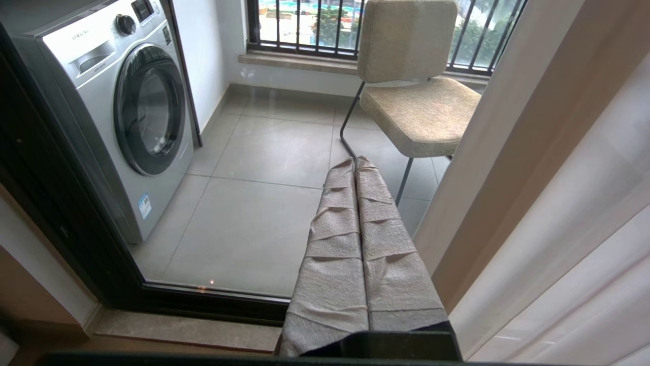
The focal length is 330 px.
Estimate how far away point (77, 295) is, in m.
0.946
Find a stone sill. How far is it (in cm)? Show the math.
Location: (193, 328)
Edges: (185, 343), (187, 318)
Size in pixels = √((187 - 185)² + (343 - 318)²) = 25 px
Actual size ≈ 7.4 cm
Depth = focal length × actual size / size in pixels = 330 × 7.4 / 25 = 97.7 cm
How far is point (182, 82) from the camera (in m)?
1.342
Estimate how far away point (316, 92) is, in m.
1.935
